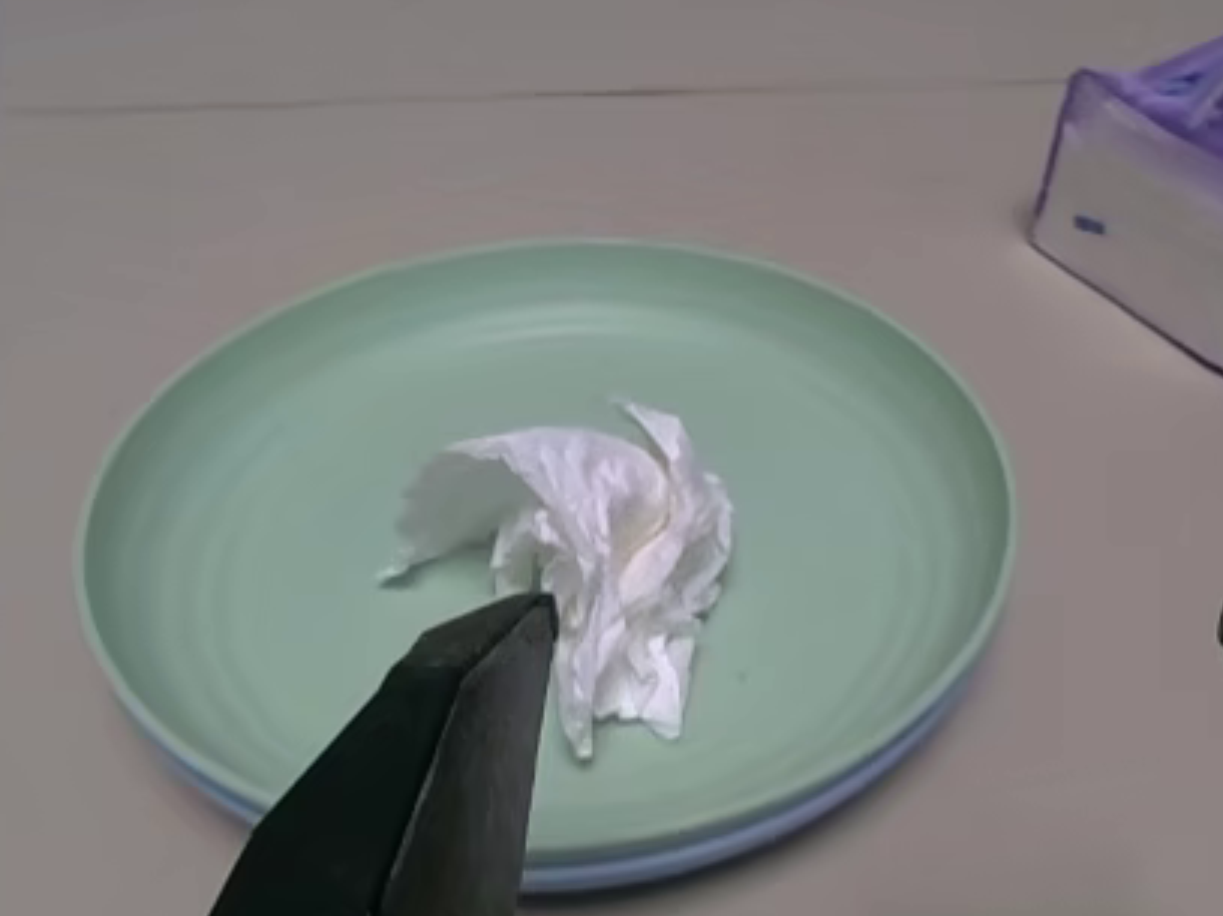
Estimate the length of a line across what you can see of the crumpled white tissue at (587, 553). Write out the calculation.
Actual size ≈ 5.9 cm
Endpoints: (460, 438), (699, 654)
Size in pixels = √((699 - 460)² + (654 - 438)²) = 322 px
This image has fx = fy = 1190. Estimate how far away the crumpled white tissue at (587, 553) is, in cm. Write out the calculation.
Distance = focal length · actual size / size in pixels = 1190 · 5.9 / 322 = 21.8 cm
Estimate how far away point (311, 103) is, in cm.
44.0
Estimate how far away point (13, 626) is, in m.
0.244
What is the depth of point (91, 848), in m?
0.208
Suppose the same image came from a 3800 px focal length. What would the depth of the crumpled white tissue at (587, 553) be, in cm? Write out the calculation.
Distance = focal length · actual size / size in pixels = 3800 · 5.9 / 322 = 69.6 cm
